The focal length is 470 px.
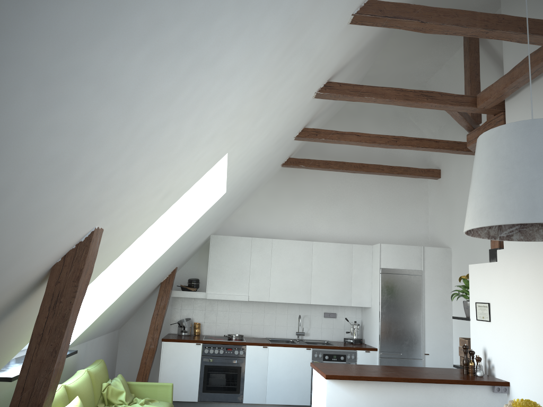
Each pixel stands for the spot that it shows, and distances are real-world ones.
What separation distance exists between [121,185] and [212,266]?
15.2 ft

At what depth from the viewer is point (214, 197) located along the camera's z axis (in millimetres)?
4855

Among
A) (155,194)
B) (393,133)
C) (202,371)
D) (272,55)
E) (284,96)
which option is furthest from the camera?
(393,133)

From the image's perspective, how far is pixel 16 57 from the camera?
1.03 meters

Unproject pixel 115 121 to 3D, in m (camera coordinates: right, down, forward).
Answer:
(-0.54, -0.29, 1.64)

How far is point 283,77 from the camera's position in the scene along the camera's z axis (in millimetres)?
3055

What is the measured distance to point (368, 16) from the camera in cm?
324

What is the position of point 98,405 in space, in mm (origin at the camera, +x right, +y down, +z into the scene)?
(-1556, 1824, 4240)

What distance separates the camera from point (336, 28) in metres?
3.21

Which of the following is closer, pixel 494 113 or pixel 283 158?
pixel 494 113

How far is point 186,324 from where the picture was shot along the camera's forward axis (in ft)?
22.1

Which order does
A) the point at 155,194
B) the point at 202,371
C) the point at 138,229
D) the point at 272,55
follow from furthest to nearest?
the point at 202,371 → the point at 138,229 → the point at 155,194 → the point at 272,55

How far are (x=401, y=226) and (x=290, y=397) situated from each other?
3172mm

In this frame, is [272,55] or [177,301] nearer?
[272,55]

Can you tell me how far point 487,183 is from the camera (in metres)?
2.29

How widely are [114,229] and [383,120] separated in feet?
20.1

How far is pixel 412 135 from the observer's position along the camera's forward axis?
7888 millimetres

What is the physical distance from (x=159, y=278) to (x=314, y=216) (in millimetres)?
2696

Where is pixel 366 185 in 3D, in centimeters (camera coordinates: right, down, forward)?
(154, -30, 765)

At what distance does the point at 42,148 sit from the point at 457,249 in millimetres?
6246

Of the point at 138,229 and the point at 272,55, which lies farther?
the point at 138,229

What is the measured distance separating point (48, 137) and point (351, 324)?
6253mm

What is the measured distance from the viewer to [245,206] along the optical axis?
7384 millimetres
